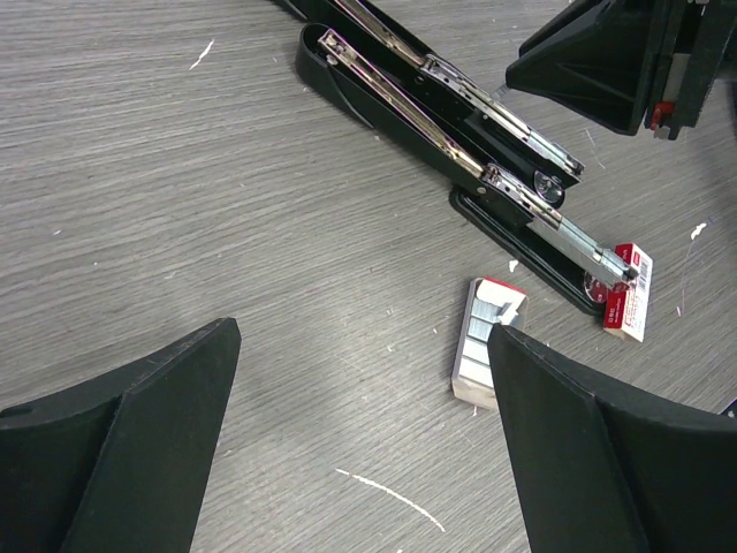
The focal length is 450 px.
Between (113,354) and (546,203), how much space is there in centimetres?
27.2

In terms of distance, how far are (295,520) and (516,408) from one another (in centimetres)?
16.4

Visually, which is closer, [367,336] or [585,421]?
[585,421]

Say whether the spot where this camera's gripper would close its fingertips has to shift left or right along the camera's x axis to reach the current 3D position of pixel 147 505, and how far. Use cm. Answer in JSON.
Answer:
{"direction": "left", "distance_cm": 4.2}

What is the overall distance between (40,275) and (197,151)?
0.321 feet

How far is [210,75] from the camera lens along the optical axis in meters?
0.26

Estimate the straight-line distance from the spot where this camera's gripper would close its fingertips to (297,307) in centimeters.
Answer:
11.1

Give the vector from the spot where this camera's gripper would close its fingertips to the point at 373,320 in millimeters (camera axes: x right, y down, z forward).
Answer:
(5, 8, 121)

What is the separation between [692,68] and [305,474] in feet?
0.84

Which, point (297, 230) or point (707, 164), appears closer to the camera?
point (297, 230)

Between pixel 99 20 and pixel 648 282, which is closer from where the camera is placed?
pixel 99 20

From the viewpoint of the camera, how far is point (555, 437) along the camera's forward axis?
97mm

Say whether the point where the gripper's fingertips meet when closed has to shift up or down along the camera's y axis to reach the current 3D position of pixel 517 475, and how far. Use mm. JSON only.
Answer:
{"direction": "down", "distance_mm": 36}

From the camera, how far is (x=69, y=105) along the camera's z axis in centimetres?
22.4

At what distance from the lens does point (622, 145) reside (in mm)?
400

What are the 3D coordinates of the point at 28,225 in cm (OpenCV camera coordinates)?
(-15.9, -2.5, 20.8)

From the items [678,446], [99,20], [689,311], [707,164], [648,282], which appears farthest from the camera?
[707,164]

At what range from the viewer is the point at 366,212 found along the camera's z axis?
0.926 ft

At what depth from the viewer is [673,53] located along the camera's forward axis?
0.19 m

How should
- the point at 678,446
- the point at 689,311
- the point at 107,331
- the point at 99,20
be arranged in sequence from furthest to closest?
the point at 689,311, the point at 99,20, the point at 107,331, the point at 678,446

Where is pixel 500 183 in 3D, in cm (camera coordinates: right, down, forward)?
(8.6, -6.2, 29.3)

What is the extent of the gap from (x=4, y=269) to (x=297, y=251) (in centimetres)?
13.7

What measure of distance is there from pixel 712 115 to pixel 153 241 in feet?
1.81

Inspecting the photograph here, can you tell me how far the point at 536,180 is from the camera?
12.68 inches

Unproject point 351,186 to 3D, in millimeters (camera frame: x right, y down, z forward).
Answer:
(-11, -57, 281)

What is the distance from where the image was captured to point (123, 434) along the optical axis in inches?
3.13

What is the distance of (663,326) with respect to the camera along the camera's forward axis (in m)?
0.38
